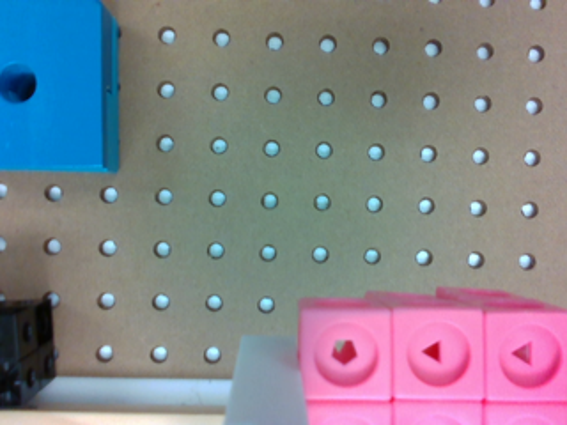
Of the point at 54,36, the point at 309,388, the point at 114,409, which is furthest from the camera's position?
the point at 114,409

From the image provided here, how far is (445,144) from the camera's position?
265 mm

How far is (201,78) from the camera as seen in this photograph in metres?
0.259

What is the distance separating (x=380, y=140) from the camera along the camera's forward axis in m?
0.263

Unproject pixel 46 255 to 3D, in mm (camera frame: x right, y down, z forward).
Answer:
(-112, 21, 258)

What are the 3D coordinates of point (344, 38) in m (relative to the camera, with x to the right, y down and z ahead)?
(0.029, -0.083, 0.261)

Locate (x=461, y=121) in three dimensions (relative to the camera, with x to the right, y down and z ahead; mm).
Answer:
(86, -44, 265)

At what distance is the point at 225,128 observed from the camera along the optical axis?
0.260m

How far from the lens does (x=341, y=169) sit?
26.2 centimetres

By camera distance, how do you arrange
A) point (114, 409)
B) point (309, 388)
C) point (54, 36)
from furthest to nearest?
point (114, 409)
point (54, 36)
point (309, 388)

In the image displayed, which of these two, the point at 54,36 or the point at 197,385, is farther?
the point at 197,385

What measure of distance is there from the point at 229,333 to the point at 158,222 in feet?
0.208

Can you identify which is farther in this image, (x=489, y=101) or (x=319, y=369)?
(x=489, y=101)

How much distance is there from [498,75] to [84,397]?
0.251m

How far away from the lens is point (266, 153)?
263mm

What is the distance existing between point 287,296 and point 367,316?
0.496ft

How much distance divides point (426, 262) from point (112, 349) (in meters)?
0.156

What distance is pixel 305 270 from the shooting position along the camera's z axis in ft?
0.862

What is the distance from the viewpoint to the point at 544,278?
10.58 inches

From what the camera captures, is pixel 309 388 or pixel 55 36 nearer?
pixel 309 388

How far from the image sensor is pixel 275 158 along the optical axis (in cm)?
26.1

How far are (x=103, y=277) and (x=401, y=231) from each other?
0.144 meters

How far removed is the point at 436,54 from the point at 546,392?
19.0cm
